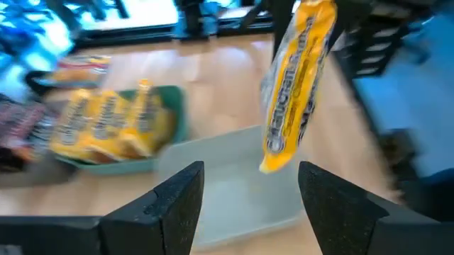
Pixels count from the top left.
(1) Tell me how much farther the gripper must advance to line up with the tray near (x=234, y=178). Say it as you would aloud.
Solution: twenty-four centimetres
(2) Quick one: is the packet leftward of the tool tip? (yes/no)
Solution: no
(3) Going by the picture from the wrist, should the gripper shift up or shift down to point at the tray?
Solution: down
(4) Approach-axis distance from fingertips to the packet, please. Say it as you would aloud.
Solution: eight centimetres
